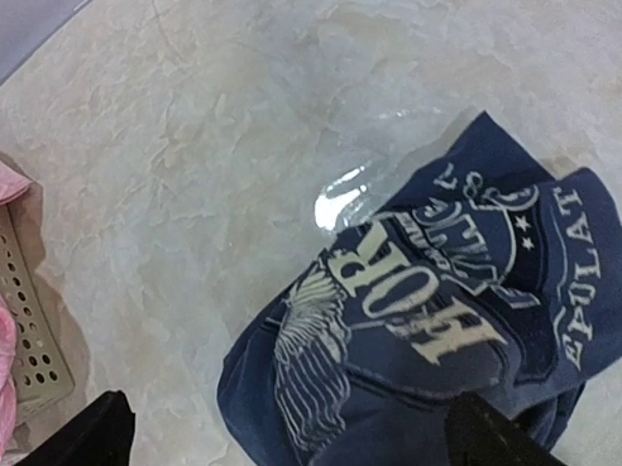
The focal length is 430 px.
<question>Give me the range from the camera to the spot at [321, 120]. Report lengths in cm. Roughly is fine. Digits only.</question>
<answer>29</answer>
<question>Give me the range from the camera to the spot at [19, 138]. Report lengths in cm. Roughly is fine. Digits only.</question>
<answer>36</answer>
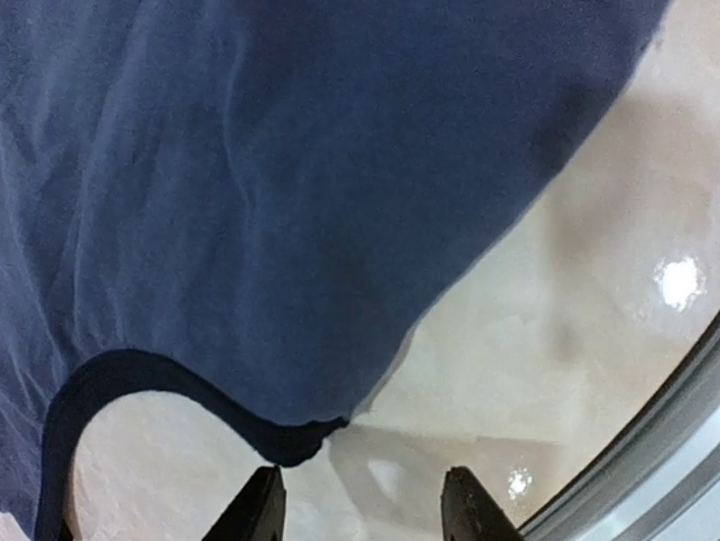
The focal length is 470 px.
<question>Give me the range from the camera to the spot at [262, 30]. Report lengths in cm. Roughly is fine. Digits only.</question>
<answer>9</answer>
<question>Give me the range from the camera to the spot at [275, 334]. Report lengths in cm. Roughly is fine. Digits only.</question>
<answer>11</answer>
